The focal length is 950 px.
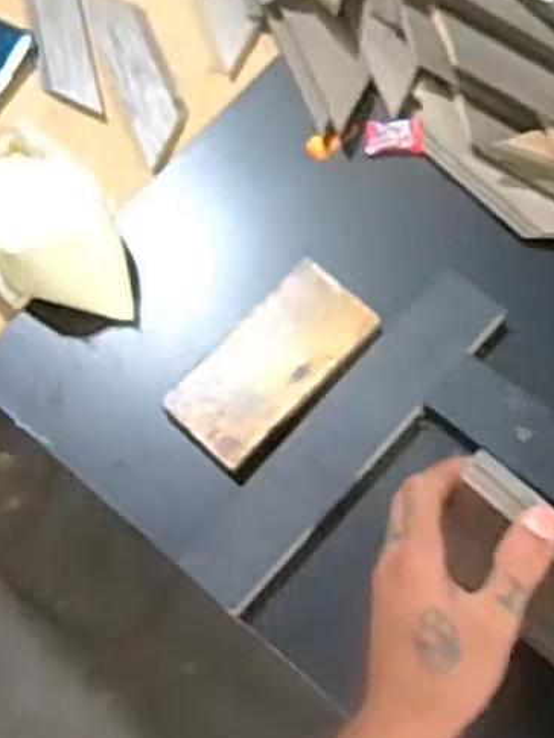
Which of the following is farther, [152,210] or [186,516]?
[152,210]

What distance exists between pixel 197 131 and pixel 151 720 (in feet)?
3.367

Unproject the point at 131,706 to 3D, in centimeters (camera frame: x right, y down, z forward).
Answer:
(-23.4, 54.1, 148.4)

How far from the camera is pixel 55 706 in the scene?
1.485 metres

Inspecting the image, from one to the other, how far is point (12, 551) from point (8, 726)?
28.4 cm

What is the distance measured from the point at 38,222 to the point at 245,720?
3.299 feet

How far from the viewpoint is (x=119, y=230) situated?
748 mm

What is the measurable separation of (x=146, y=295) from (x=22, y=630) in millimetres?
987

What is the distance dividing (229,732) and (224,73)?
1051 millimetres

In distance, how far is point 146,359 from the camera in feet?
2.375

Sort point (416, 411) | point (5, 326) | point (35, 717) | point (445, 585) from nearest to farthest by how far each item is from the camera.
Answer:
point (445, 585), point (416, 411), point (5, 326), point (35, 717)

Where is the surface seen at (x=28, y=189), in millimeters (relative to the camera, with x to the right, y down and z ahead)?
(-185, -132, 747)

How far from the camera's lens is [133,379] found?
2.361 ft

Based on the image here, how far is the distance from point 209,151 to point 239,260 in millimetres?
95

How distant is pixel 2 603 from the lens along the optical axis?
1.558 metres

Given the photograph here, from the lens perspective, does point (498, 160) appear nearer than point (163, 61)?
Yes

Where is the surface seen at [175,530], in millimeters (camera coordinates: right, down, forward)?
(-72, 115, 673)

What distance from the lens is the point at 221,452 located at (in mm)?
662

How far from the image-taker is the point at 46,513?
5.243 ft

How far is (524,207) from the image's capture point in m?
0.699

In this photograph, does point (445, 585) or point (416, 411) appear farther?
point (416, 411)

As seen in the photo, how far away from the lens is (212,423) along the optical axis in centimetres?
66.8

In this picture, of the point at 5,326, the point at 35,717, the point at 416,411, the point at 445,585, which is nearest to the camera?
the point at 445,585
